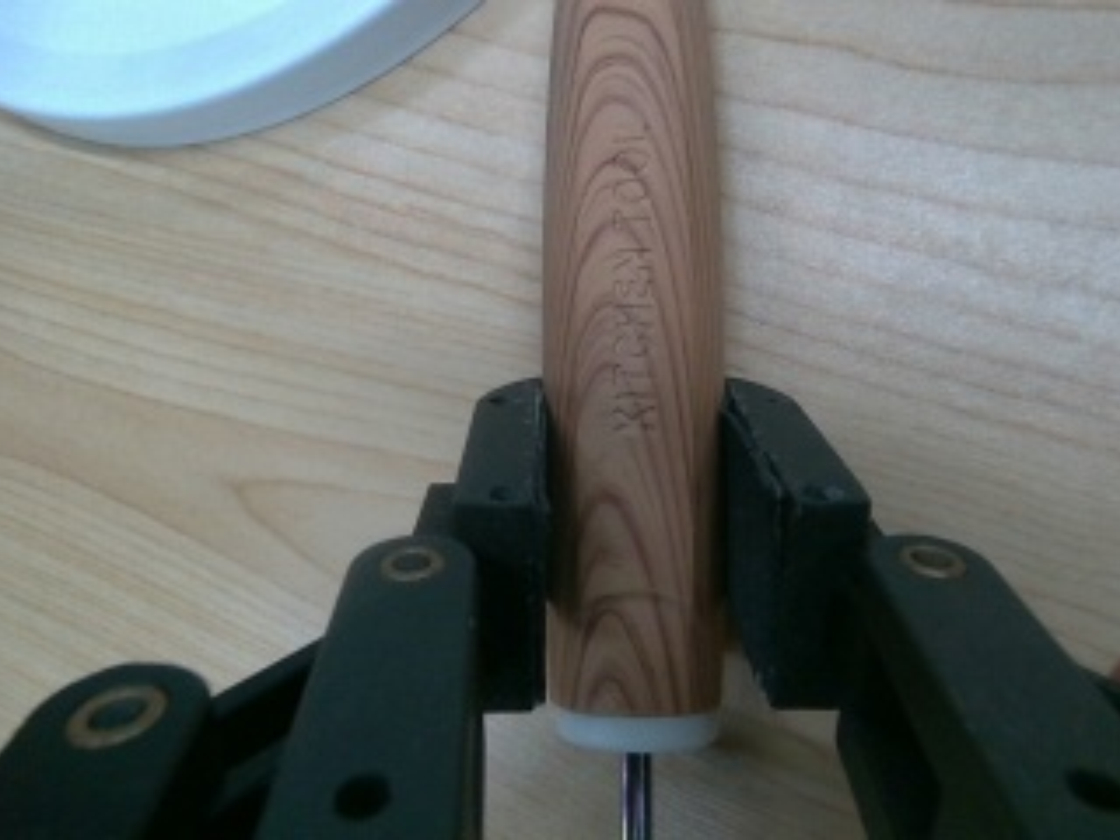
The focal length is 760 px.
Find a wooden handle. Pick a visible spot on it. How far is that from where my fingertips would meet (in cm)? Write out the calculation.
Where the fingertips would meet: pixel (645, 463), depth ≈ 11.2 cm
Wooden handle: pixel (631, 337), depth ≈ 8.7 cm
Ahead = object depth - fingertip depth = 8.7 - 11.2 = -2.5 cm
Right of the fingertips ≈ -0.4 cm
Down from the fingertips ≈ -1.6 cm
Straight-line distance = √(ahead² + right² + down²) = √((-2.5)² + (-0.4)² + (-1.6)²) = 3.0 cm
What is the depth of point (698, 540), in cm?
8.7
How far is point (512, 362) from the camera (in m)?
0.121
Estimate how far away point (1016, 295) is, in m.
0.099
